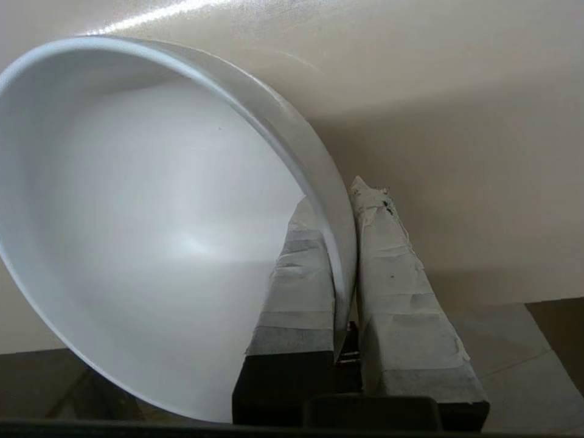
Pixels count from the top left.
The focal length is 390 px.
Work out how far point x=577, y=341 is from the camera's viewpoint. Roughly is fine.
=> roughly 49 cm
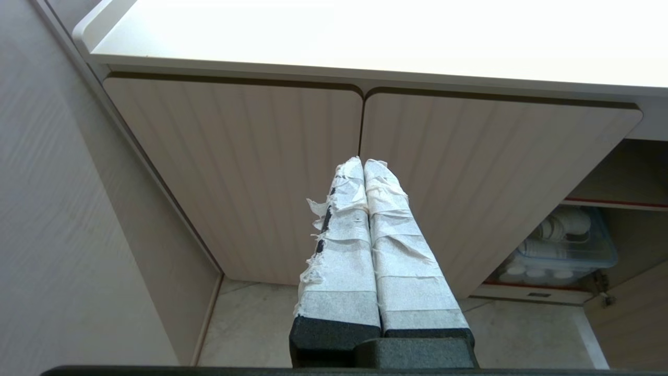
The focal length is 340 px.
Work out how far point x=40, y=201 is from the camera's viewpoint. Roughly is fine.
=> roughly 50 cm
